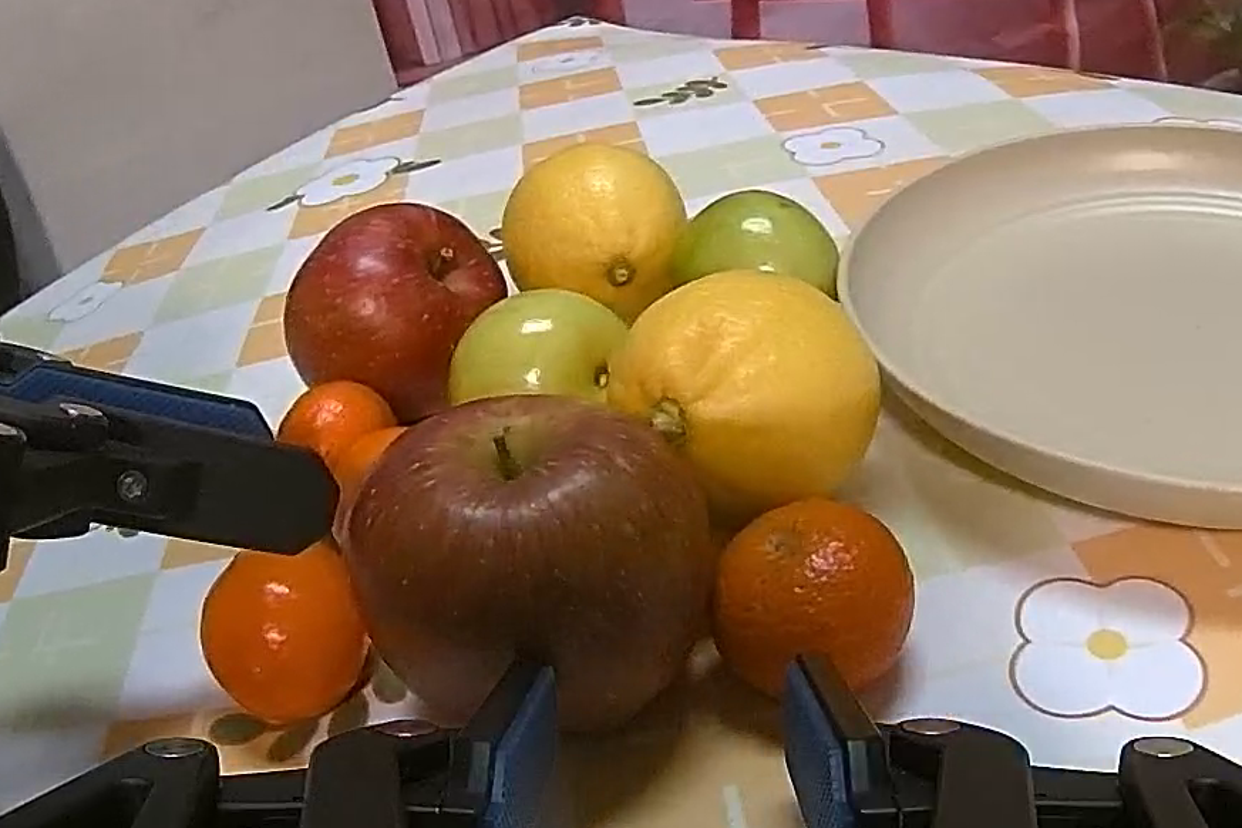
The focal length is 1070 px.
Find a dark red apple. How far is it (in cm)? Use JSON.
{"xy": [537, 564], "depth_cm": 14.9}
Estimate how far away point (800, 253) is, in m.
0.272
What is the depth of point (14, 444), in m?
0.116
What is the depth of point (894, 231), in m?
0.303
